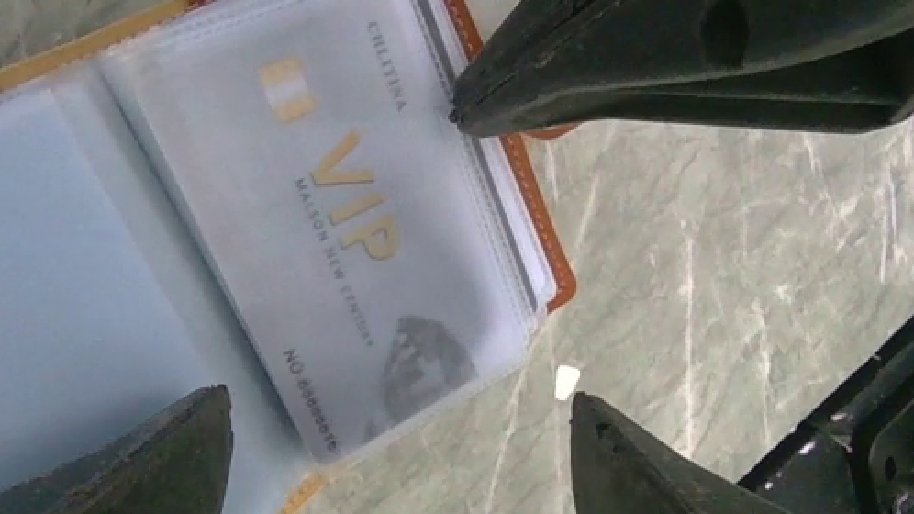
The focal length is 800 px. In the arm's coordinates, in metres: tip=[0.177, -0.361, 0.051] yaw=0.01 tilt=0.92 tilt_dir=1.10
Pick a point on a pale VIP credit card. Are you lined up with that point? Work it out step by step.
Pale VIP credit card: at (285, 89)
Spot straight below the gripper: (347, 385)
Error right in the picture ≈ -0.014 m
Error up in the picture ≈ 0.060 m
Picture right, in the arm's axes = (cos(yaw), sin(yaw)) = (cos(0.01), sin(0.01)) = (1.000, 0.010)
Picture up, in the arm's axes = (-sin(yaw), cos(yaw)) = (-0.010, 1.000)
Move = error right · picture right + error up · picture up = -0.014 · (1.000, 0.010) + 0.060 · (-0.010, 1.000) = (-0.015, 0.060) m
New position = tip + move = (0.177, -0.361) + (-0.015, 0.060) = (0.162, -0.301) m
Length of the move = √((-0.015)² + 0.060²) = 0.062 m
Lined up (within 0.02 m)? 0.062 ≥ 0.02, so no
